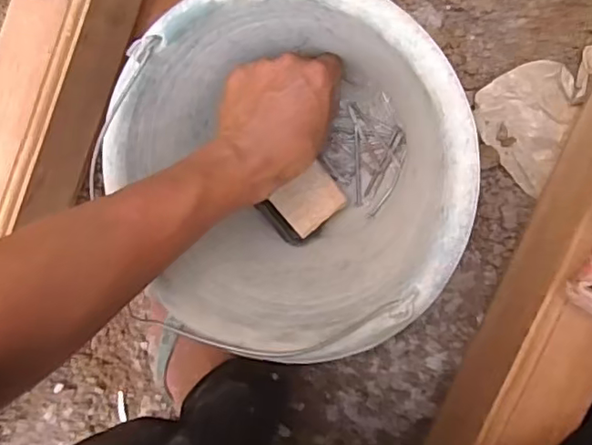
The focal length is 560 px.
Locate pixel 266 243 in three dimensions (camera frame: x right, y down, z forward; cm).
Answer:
(-2.6, 1.6, 50.5)

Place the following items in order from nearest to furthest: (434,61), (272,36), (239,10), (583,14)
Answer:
(434,61) < (239,10) < (272,36) < (583,14)

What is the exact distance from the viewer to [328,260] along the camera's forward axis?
48.0 centimetres

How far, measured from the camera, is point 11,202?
434 mm

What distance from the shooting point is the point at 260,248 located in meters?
0.497

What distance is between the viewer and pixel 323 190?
0.500 m

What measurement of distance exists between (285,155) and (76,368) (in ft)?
1.199

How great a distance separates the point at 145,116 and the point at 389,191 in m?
0.224

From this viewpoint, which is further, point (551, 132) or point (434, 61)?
point (551, 132)

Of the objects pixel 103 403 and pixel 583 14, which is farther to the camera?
pixel 103 403

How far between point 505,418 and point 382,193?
0.195 metres

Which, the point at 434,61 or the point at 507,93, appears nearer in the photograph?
the point at 434,61

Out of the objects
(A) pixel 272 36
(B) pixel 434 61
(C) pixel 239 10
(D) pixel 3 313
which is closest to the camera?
(D) pixel 3 313

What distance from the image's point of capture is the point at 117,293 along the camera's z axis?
325 millimetres

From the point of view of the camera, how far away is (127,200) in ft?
1.098

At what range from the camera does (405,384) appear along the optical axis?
56.9cm

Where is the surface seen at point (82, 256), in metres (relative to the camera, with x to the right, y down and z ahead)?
(-0.113, 0.016, 0.302)

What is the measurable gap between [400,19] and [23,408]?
0.557m

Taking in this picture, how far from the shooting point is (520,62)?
489 millimetres

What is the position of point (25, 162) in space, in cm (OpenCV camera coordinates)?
(-20.8, -4.8, 42.5)

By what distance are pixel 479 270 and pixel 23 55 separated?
42.8 centimetres

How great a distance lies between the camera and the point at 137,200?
0.338m

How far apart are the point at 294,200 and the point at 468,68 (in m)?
0.200
